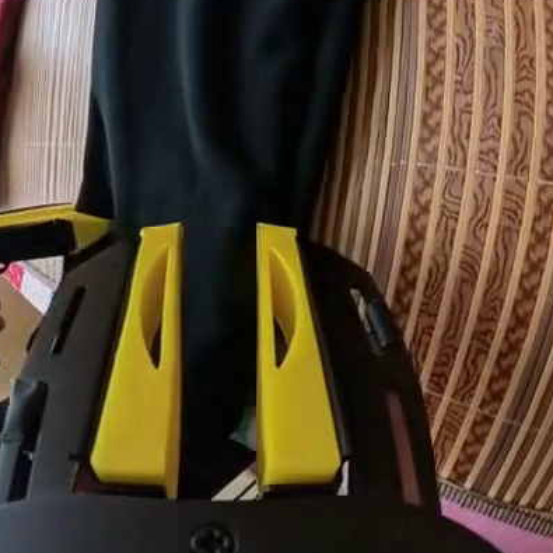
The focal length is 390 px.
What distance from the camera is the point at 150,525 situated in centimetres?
4.8

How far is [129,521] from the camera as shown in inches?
1.87

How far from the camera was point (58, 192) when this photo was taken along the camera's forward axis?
34.8 centimetres

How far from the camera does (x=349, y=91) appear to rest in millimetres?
188

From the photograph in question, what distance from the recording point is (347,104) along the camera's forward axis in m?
0.190

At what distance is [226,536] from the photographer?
49 millimetres

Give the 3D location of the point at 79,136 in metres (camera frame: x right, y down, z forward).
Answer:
(-0.178, -0.127, 0.313)

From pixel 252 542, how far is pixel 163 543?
0.040ft

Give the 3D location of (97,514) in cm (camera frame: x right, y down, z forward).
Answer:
(-2.4, 3.5, 4.7)

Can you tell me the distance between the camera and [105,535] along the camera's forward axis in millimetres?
45

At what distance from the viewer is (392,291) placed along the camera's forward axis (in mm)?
194

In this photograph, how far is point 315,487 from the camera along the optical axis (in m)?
0.064

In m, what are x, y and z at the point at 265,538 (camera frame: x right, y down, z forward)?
(0.000, 0.037, 0.049)
